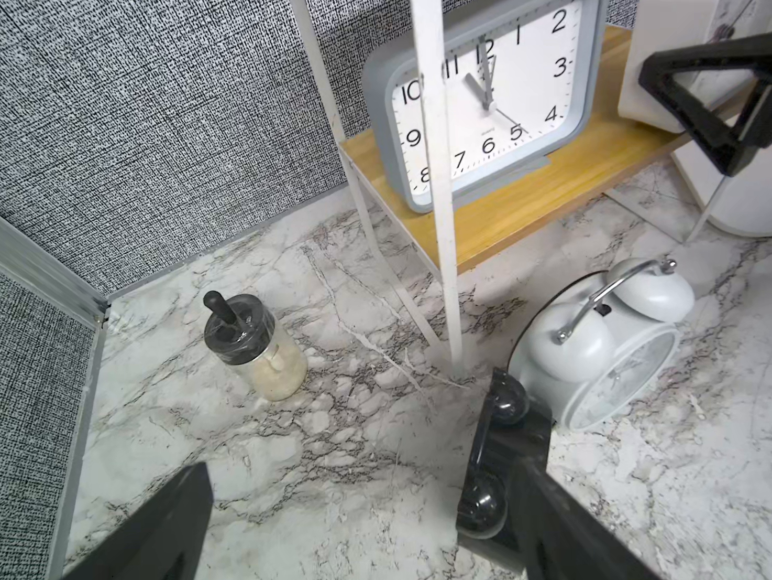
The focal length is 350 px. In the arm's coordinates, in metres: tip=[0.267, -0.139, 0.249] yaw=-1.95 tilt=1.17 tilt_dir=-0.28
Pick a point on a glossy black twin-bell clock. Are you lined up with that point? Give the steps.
Glossy black twin-bell clock: at (500, 439)
Spot straight below the gripper: (429, 551)
Gap right in the image ≈ 0.059 m
Gap up in the image ≈ 0.045 m
Image right, in the arm's axes = (cos(yaw), sin(yaw)) = (cos(-1.95), sin(-1.95)) = (-0.370, -0.929)
Image up, in the arm's axes = (-sin(yaw), cos(yaw)) = (0.929, -0.370)
Move = gap right × image right + gap up × image up = 0.059 × (-0.370, -0.929) + 0.045 × (0.929, -0.370) = (0.020, -0.071) m
New position = tip + move = (0.267, -0.139) + (0.020, -0.071) = (0.287, -0.210) m
Length of the move = √(0.020² + (-0.071)²) = 0.074 m
Lined up (within 0.02 m)? 0.074 ≥ 0.02, so no
